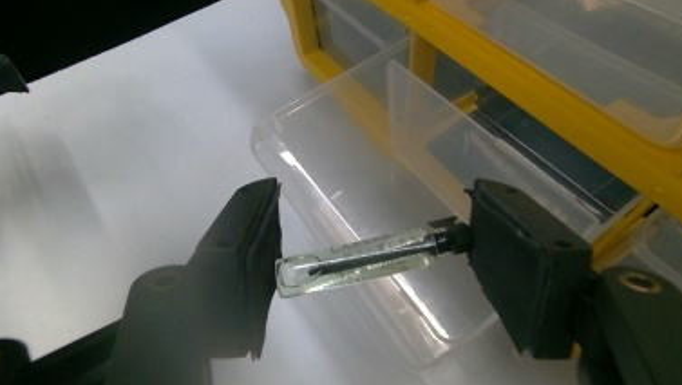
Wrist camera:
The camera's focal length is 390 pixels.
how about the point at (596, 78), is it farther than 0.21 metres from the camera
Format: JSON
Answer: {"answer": false}
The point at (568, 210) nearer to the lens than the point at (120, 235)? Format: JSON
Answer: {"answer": true}
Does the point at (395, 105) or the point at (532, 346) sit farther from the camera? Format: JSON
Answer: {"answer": "point at (395, 105)"}
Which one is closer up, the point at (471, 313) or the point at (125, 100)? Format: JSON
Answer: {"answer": "point at (471, 313)"}
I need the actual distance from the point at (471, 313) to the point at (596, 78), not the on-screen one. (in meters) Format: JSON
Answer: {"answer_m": 0.137}
